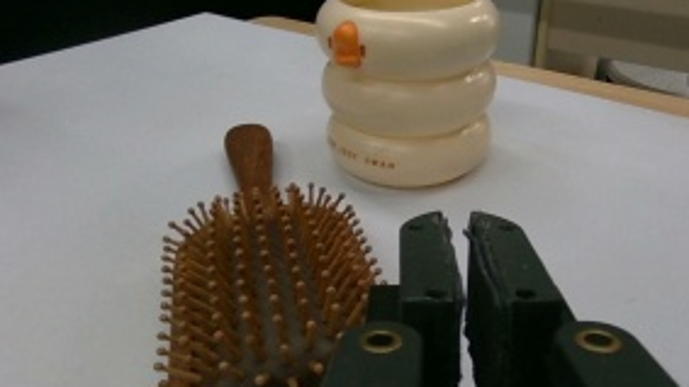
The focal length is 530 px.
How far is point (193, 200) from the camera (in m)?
0.308
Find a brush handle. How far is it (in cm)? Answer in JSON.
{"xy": [249, 137], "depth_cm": 33.5}
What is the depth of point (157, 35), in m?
0.586
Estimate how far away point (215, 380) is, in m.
0.167
